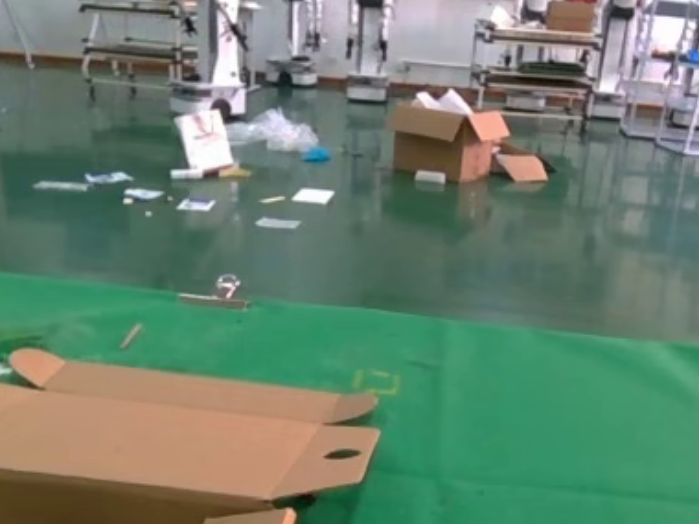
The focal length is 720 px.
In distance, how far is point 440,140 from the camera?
4.108 metres

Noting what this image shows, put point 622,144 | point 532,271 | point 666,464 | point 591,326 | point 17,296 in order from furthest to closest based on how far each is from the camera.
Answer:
point 622,144 → point 532,271 → point 591,326 → point 17,296 → point 666,464

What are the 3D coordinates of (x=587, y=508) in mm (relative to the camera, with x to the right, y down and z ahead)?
(162, 168, 469)

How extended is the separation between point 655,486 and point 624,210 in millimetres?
3540

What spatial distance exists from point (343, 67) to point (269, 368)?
5537 mm

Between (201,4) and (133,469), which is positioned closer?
(133,469)

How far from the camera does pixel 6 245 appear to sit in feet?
9.757

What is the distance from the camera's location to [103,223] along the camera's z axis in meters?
3.266

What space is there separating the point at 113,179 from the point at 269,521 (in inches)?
144.82

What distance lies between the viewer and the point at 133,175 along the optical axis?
3.925 meters

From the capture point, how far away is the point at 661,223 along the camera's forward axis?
11.905ft

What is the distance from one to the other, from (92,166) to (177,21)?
206.8 centimetres

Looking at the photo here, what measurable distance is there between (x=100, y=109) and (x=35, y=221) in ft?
7.484

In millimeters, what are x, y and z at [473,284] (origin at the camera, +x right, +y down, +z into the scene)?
(499, 90, 2864)

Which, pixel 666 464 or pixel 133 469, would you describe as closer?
pixel 133 469

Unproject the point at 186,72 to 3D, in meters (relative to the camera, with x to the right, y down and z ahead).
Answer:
(-1.220, -1.424, 5.655)

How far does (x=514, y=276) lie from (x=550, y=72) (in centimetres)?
286.3

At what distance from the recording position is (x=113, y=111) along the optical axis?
17.131ft

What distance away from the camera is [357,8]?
5.631m

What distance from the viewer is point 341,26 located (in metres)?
5.857

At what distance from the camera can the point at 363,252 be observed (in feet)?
10.207

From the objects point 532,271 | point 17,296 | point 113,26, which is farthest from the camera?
point 113,26

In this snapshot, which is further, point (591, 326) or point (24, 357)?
point (591, 326)
